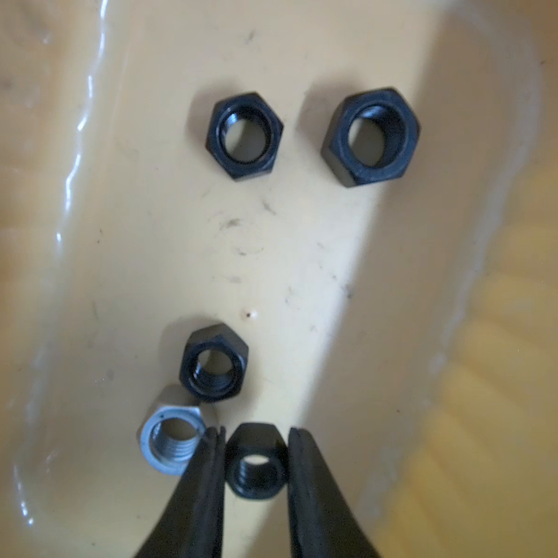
**Question:** Would light from a torch held at the silver nut at (172,443) have to travel left or right across the picture to reach the black nut at (256,466)?
**Answer:** Right.

**Question:** Horizontally speaking, is the black nut at (256,466) between the silver nut at (172,443) and the left edge of the image?
**Answer:** No.

